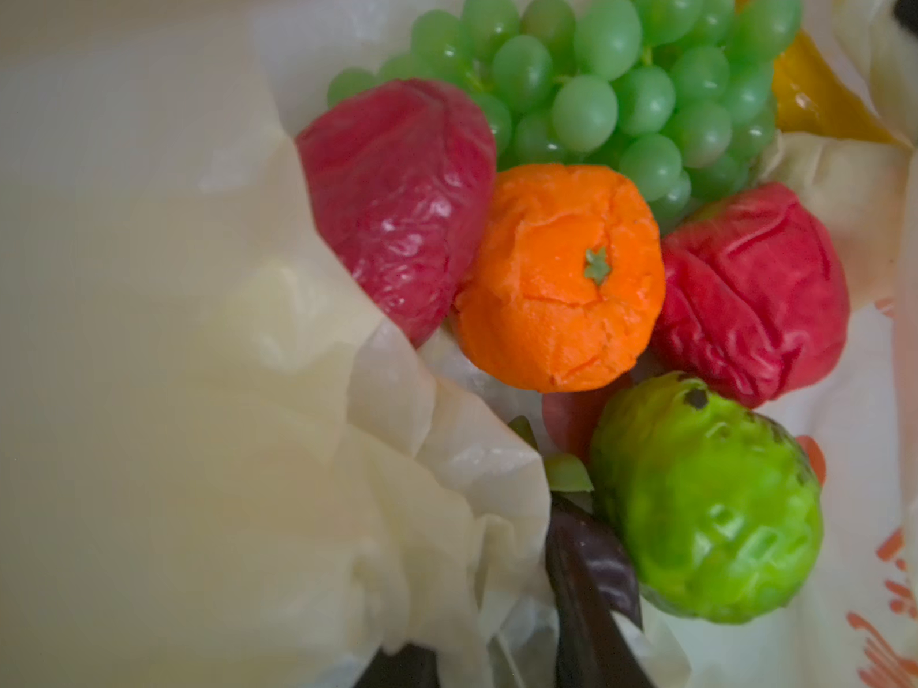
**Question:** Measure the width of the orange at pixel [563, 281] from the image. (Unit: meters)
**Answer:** approximately 0.049 m

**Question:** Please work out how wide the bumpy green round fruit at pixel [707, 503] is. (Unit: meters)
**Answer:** approximately 0.055 m

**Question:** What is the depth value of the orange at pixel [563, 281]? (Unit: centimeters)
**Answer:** approximately 9.4 cm

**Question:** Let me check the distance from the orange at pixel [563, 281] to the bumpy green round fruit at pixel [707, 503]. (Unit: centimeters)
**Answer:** approximately 6.3 cm

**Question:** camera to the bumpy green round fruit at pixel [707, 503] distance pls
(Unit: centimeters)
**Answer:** approximately 9.7 cm

